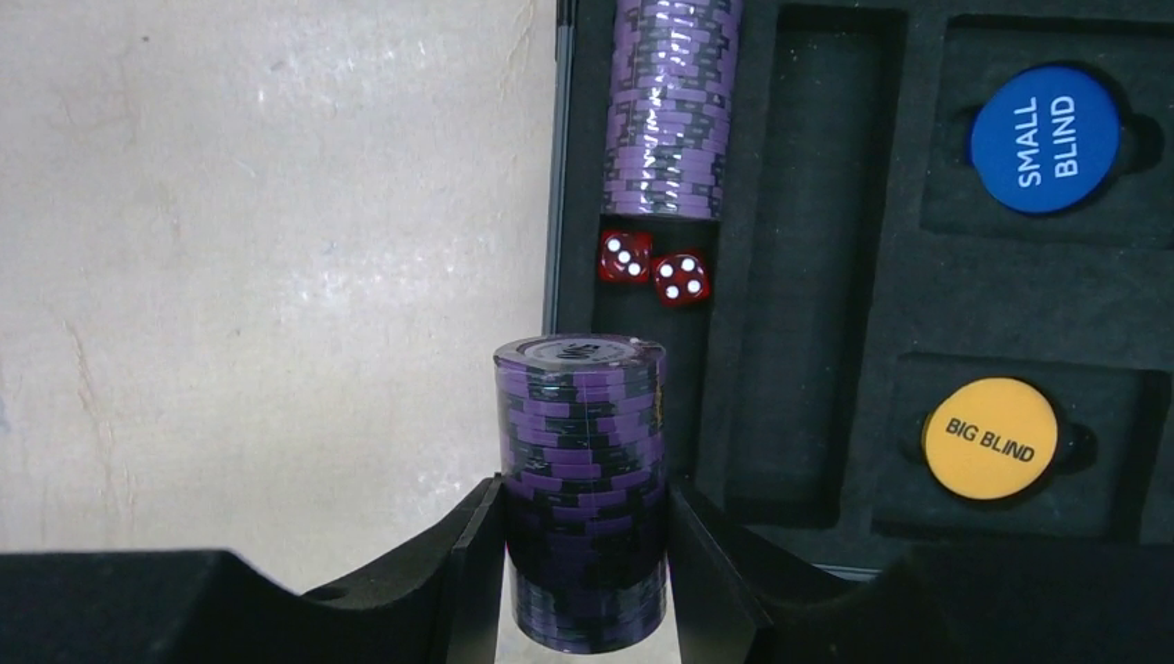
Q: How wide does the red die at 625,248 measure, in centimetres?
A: 1.8 centimetres
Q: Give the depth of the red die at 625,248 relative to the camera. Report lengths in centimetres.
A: 20.7 centimetres
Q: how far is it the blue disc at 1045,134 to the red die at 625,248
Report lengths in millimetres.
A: 150 millimetres
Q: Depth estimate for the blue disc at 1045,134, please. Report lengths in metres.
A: 0.204 metres
